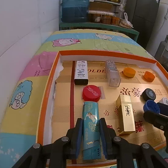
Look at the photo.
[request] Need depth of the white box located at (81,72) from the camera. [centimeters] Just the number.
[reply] 17.9
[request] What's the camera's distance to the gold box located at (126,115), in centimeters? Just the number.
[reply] 11.6
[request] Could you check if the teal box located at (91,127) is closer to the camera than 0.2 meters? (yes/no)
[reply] yes
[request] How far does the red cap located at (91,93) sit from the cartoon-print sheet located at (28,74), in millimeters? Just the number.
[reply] 167
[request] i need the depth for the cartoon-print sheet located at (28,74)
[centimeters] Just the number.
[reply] 20.5
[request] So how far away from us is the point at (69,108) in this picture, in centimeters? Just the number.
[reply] 14.0
